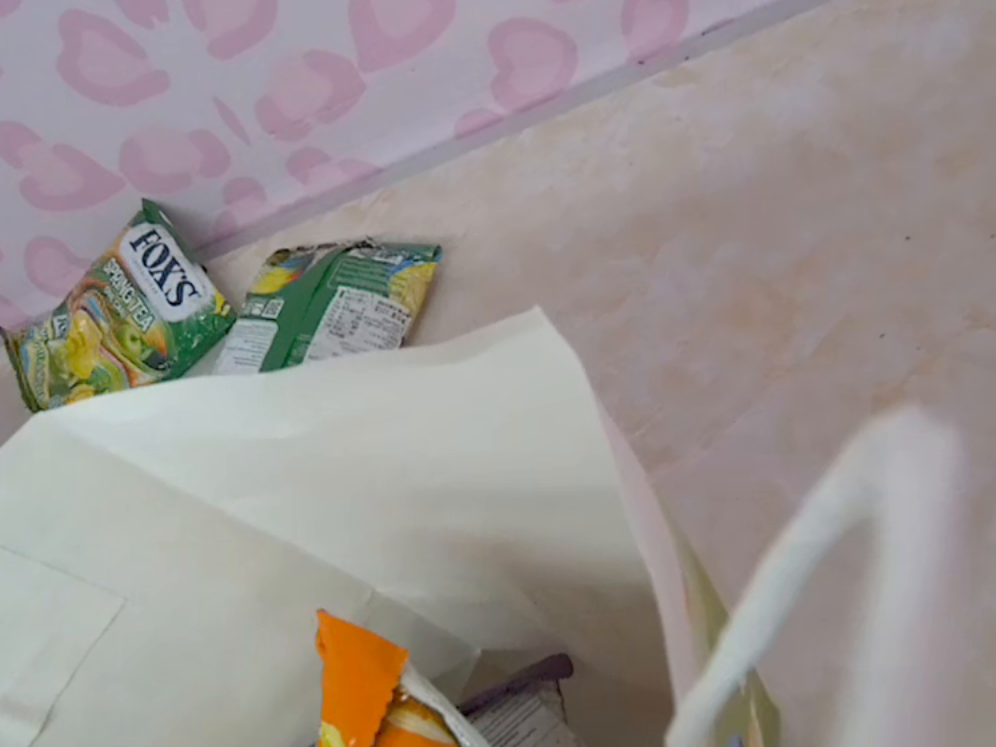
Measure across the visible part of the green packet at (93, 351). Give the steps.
Real span ≈ 14.4 cm
Opposite edges: (32, 409), (192, 260)
Span in pixels = sqrt((192 - 32)^2 + (409 - 260)^2) = 219 px
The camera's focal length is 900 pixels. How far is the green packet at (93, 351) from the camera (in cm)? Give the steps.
Depth = focal length * real span / span in pixels = 900 * 14.4 / 219 = 59.2 cm
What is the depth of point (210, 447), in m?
0.203
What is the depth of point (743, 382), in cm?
42.1
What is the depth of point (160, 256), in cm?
59.1
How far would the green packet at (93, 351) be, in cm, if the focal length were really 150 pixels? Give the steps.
Depth = focal length * real span / span in pixels = 150 * 14.4 / 219 = 9.9 cm
